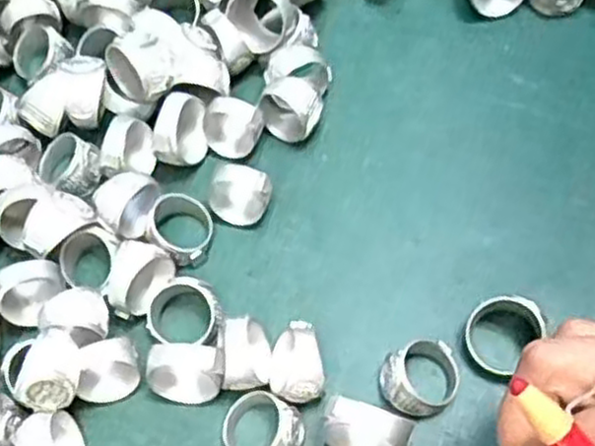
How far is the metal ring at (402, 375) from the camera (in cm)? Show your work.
Edges: (378, 379), (459, 379)
True span ≈ 2.8 cm
Span in the image = 459 − 378 = 81 px
Focal length ≈ 760 px
Distance from the camera = focal length × true span ÷ span in the image = 760 × 2.8 ÷ 81 = 26.3 cm
